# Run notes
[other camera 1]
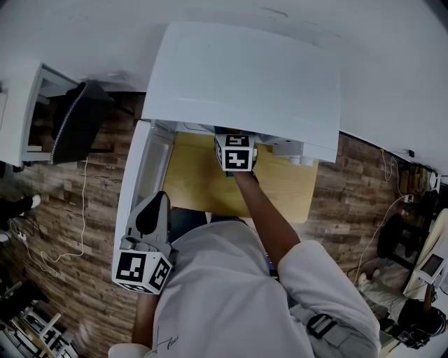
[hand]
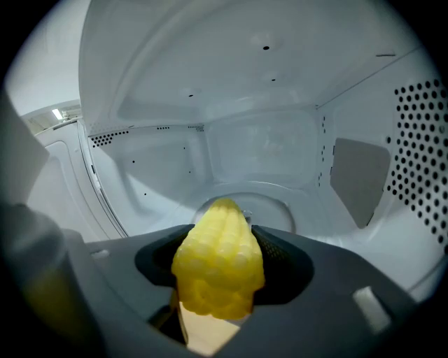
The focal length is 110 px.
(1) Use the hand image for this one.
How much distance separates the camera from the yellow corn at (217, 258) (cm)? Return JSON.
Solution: {"answer_cm": 5.9}
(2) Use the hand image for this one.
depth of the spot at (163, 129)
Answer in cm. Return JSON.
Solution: {"answer_cm": 18.6}
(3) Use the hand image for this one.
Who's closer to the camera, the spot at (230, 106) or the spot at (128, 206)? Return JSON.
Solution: {"answer": "spot at (128, 206)"}
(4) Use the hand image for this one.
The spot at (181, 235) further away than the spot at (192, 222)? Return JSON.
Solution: {"answer": false}
